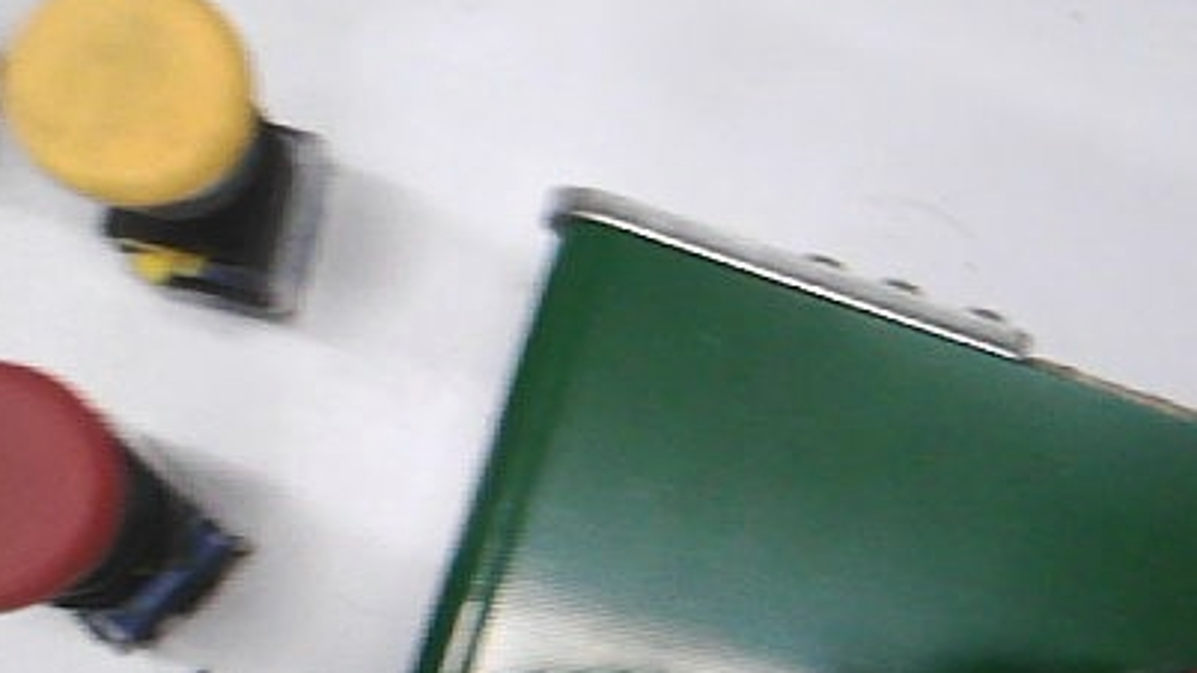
What gripper opening do I need for the yellow button at (126, 90)? Use cm. Just the number.
3.8

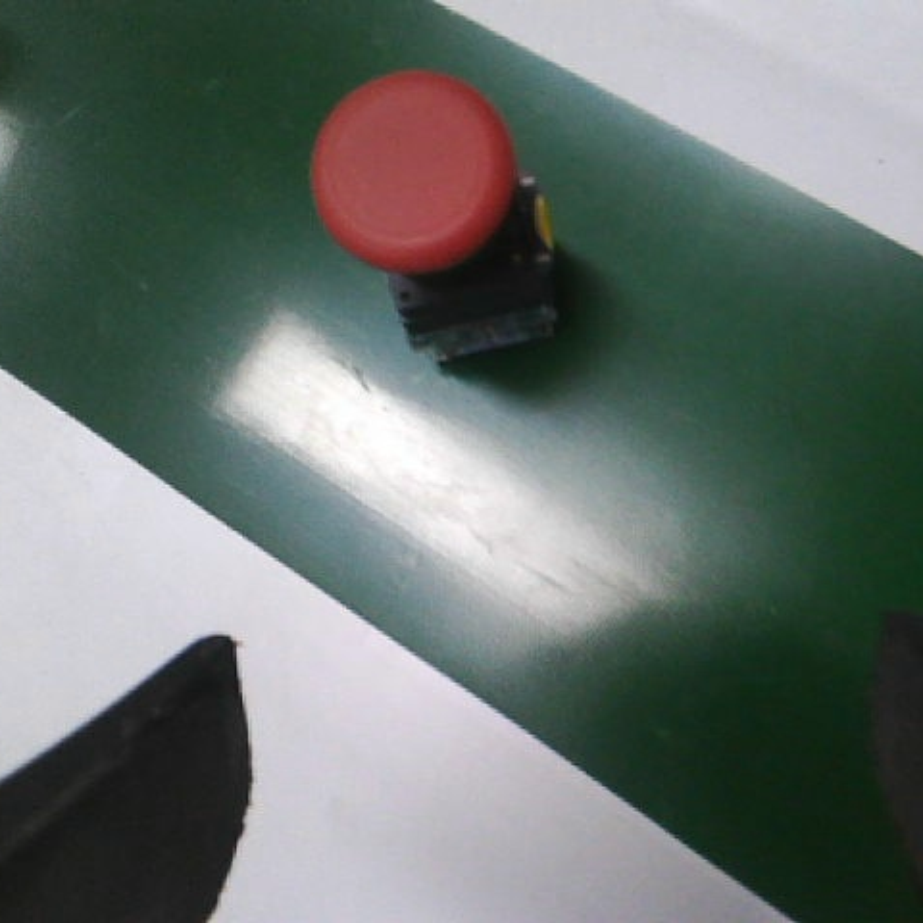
What gripper opening do I need for the red button at (412, 158)? Use cm. Just the number.
3.6

